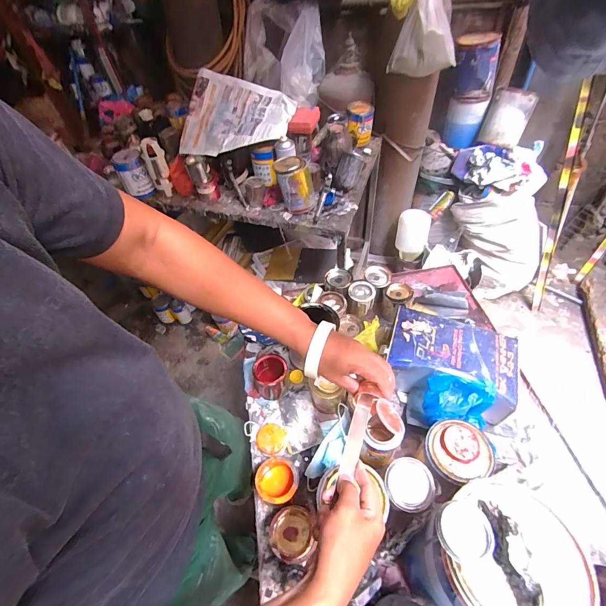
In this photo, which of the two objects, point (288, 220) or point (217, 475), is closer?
point (217, 475)

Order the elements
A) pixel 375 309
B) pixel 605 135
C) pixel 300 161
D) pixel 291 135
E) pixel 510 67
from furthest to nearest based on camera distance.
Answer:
pixel 605 135 → pixel 510 67 → pixel 291 135 → pixel 300 161 → pixel 375 309

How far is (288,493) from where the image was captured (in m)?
0.550

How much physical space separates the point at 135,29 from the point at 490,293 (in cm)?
231.3

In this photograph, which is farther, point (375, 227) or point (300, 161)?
point (375, 227)

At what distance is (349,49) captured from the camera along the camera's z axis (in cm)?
134.4

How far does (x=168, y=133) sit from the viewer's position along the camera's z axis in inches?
47.84

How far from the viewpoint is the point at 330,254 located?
63.09 inches

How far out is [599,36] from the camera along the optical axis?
0.195 m

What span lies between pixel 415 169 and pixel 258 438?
1342 mm

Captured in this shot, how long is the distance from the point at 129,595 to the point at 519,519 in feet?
1.443

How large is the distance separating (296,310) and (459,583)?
371 mm

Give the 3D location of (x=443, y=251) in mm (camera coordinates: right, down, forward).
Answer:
(708, -256, 1652)

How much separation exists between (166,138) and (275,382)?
1016 millimetres

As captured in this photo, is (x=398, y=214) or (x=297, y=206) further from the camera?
(x=398, y=214)

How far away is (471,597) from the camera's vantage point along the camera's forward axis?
34.9 centimetres

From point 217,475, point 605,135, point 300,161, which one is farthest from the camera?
point 605,135

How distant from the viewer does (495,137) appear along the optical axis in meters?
1.438

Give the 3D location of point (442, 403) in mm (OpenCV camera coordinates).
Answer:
(252, 181, 588)

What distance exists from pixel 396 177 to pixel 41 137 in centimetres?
148.6

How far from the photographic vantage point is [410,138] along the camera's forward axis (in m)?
1.453

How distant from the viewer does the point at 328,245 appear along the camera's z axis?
167.1 cm

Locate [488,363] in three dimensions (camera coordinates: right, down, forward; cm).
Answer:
(36.2, 11.8, 63.6)
